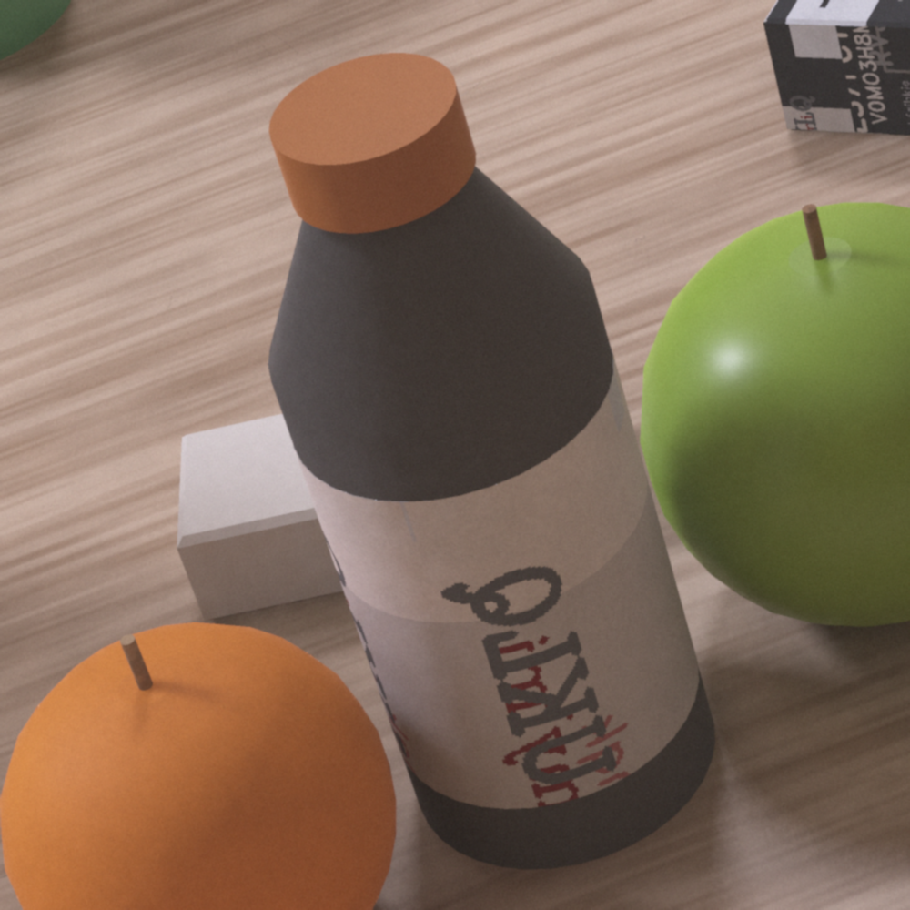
What's the range from the camera to the spot at [201, 44] in centimetres? Answer: 86.7 cm
The spot at [226, 537] and the spot at [365, 230]: which of them is farther from the lens? Answer: the spot at [226, 537]
The spot at [207, 101] vs the bottle at [479, 481], which is nearer the lens? Answer: the bottle at [479, 481]
Has the spot at [10, 677] got more than 50 cm of space between it and the camera? True or false? Answer: true
Report the depth value at the spot at [807, 268]. Answer in centimetres. Answer: 61.5 cm
Report the depth value at the spot at [219, 504]. Answer in centimetres. Answer: 68.6 cm
